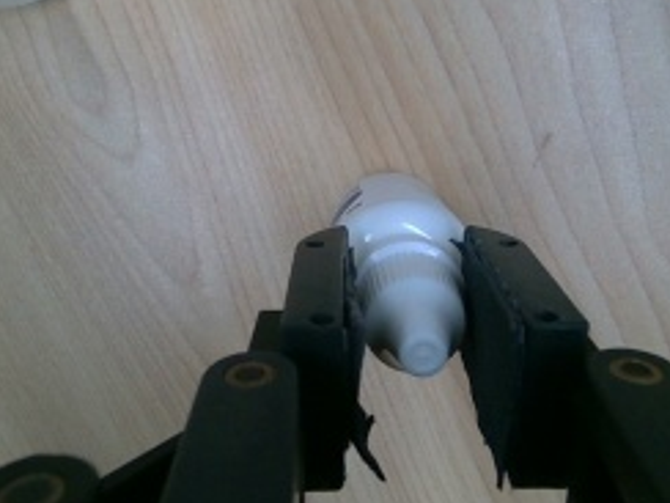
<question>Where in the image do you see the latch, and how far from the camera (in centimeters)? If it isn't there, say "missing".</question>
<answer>missing</answer>
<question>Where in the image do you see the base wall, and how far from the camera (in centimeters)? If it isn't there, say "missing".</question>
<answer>missing</answer>
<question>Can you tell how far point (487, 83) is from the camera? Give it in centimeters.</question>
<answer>approximately 15 centimeters</answer>
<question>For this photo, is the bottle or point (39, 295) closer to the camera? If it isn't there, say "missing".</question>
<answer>the bottle</answer>
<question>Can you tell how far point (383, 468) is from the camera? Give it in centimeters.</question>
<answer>approximately 18 centimeters</answer>
